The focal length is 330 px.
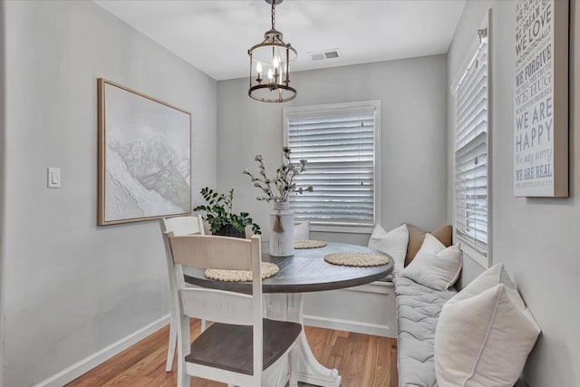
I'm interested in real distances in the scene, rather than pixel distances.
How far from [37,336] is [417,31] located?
11.0 feet

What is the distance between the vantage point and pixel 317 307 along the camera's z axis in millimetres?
2887

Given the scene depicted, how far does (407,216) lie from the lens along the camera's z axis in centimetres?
315

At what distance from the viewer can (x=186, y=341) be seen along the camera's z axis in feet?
4.48

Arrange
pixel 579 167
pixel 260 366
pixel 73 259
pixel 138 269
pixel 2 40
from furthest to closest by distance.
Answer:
pixel 138 269
pixel 73 259
pixel 2 40
pixel 260 366
pixel 579 167

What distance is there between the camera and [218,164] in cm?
385

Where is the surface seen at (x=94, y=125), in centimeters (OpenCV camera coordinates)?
(-134, -47, 226)

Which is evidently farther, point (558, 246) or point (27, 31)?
point (27, 31)

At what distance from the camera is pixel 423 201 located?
3.11m

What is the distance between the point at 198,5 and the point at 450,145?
2.29 m

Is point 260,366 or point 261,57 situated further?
point 261,57

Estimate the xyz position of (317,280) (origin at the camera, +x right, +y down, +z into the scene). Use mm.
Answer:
(123, 387, 1462)

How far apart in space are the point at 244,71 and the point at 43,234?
243 centimetres

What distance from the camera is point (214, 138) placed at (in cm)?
380

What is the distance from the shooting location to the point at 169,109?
297 cm

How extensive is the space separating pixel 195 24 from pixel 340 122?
5.28ft

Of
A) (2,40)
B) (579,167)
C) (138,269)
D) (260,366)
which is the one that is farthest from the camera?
(138,269)

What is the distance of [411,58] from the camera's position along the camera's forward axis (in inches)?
123

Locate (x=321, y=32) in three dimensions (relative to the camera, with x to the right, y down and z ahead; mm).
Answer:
(253, -1308, 2664)

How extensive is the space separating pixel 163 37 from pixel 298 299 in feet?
7.83

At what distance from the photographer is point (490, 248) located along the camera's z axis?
1.67m

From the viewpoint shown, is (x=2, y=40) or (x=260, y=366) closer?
(x=260, y=366)

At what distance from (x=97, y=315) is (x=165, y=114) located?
1.69m
